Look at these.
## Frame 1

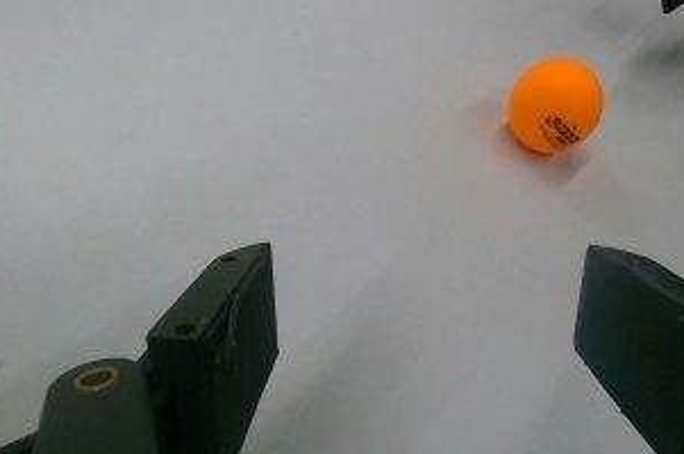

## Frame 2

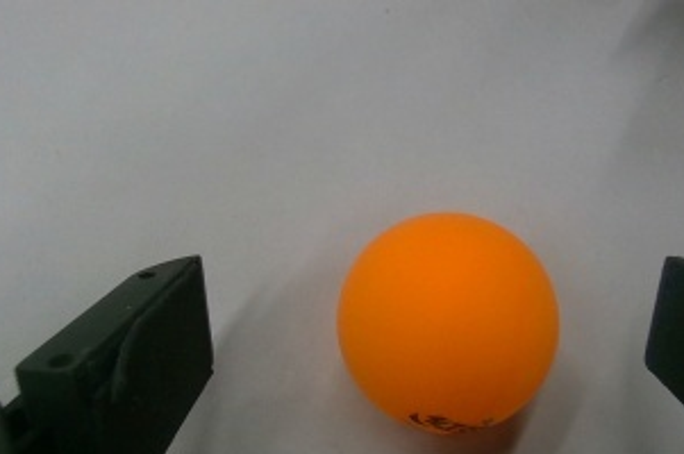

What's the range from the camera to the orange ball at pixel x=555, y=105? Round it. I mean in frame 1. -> Approximately 20 cm.
